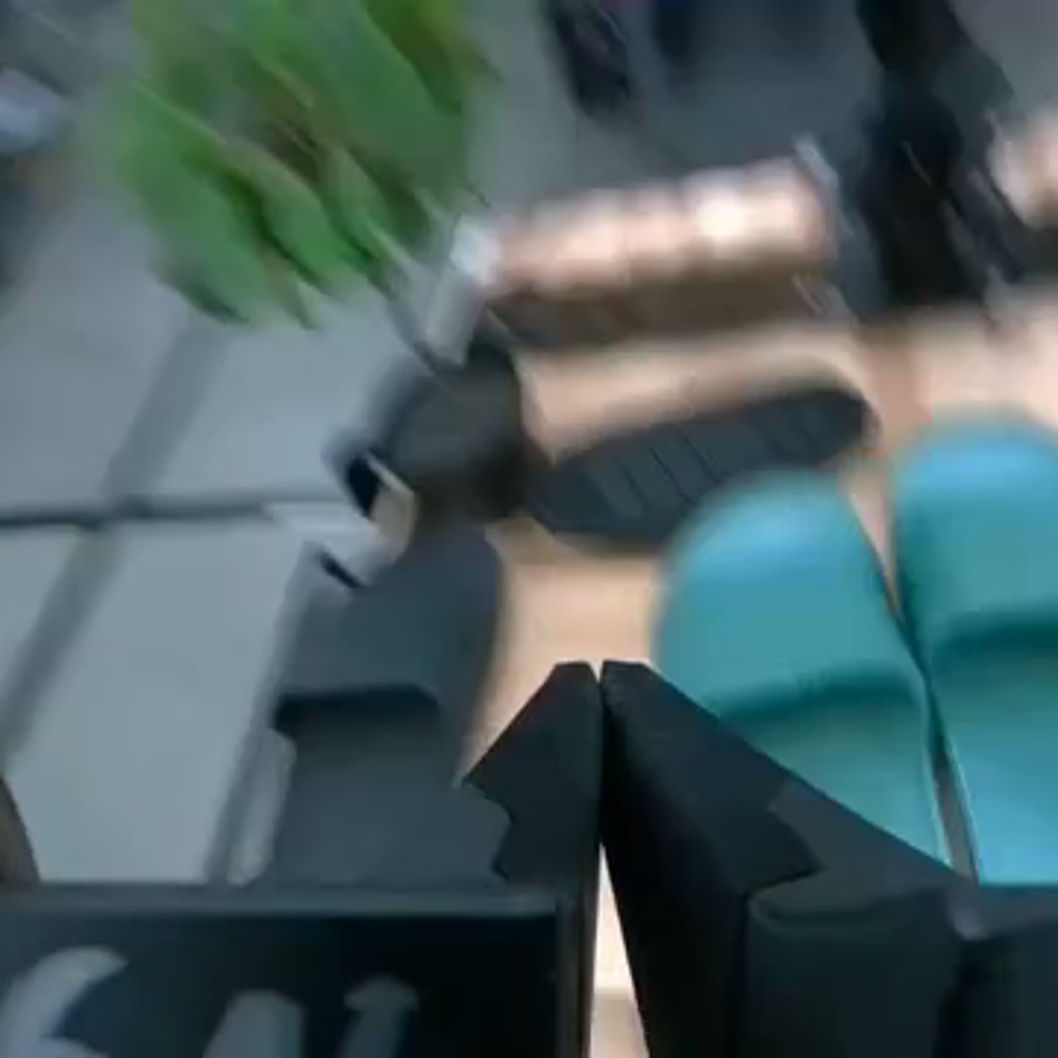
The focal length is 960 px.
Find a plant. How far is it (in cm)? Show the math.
Position in the image: (295, 101)
Edge pixels: (119, 160), (462, 160)
Span in pixels = 462 - 119 = 343 px
Real span ≈ 15.4 cm
Depth = focal length × real span / span in pixels = 960 × 15.4 / 343 = 43.1 cm
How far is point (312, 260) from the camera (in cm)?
42.5
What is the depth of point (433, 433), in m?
0.63
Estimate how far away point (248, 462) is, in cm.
229.1
